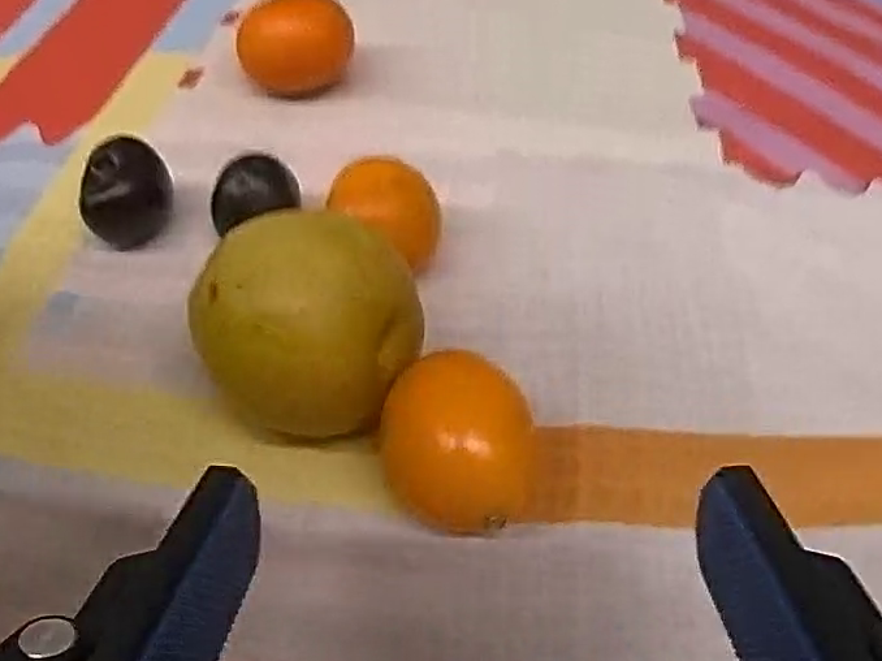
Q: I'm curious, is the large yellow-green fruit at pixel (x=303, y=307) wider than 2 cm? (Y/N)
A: Y
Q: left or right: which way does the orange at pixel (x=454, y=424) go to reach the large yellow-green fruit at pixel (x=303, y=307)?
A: left
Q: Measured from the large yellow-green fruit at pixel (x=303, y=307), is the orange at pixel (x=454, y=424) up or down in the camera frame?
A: down
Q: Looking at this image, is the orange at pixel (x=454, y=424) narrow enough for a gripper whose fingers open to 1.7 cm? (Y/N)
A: N
